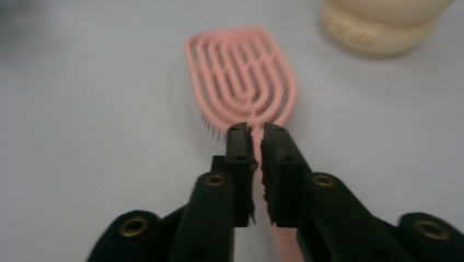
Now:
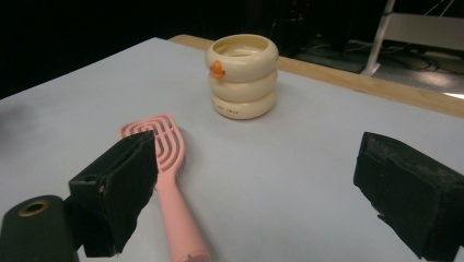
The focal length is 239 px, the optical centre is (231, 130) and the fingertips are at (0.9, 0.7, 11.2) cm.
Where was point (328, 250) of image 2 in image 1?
out of view
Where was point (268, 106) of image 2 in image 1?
[418, 40]
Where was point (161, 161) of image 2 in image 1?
[258, 108]
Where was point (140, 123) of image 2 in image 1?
[217, 37]
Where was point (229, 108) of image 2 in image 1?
[359, 32]
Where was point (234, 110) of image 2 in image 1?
[367, 38]
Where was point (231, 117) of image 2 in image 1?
[352, 47]
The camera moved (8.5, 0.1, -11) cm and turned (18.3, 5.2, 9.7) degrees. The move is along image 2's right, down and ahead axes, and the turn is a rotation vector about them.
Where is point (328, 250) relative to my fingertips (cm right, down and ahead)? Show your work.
Same point in image 1: out of view, so can't triangulate
Depth by eye ≈ 21.1 cm
Right of the camera ≈ 8.7 cm
Down from the camera ≈ 10.7 cm
Offset = (right, down, depth) - fingertips = (8.7, 10.7, 21.1) - (0.9, 0.7, 11.2) = (7.8, 10.0, 9.9) cm
If I closed now, would that point be between the fingertips? no
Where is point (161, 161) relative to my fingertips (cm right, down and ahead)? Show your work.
Same point in image 1: (258, 108)
Lens distortion: small
With the camera's turn undone = (258, 108) rotated by (-18.3, -5.2, -9.7) degrees = (239, 182)
Disparity in x = 239 - 161 = 78 px
Pixels from centre = 239 - 231 = 8 px
Depth = (focal length * move right - pixels from centre * move ahead) / disparity = (239 * 8.5 - 8 * (-11)) / 78 = (2031.5 - (-88)) / 78 = 2119.5 / 78 = 27.2 cm
Right of the camera = (x - centre x) * depth / focal length = (161 - 231) * 27.2 / 239 = -8.0 cm
Down from the camera = (y - centre y) * depth / focal length = (161 - 130) * 27.2 / 239 = 3.5 cm
Offset = (right, down, depth) - fingertips = (-8.0, 3.5, 27.2) - (0.9, 0.7, 11.2) = (-8.9, 2.8, 16.0) cm
If I closed now, would that point be between the fingertips? no
